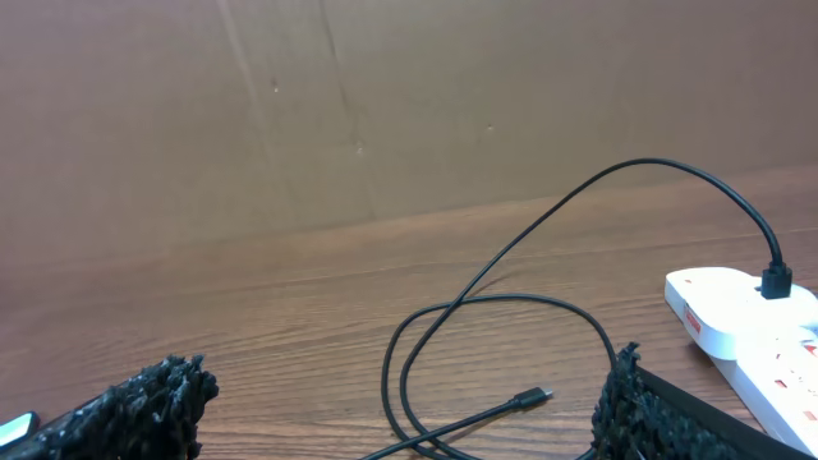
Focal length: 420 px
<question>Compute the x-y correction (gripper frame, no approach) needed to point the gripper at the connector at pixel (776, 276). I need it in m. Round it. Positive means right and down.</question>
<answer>(0.23, 0.06)</answer>
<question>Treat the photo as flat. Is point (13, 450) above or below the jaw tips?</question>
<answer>below</answer>
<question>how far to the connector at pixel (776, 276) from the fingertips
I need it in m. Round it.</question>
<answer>0.28</answer>
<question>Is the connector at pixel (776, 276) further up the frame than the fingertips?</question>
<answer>yes</answer>
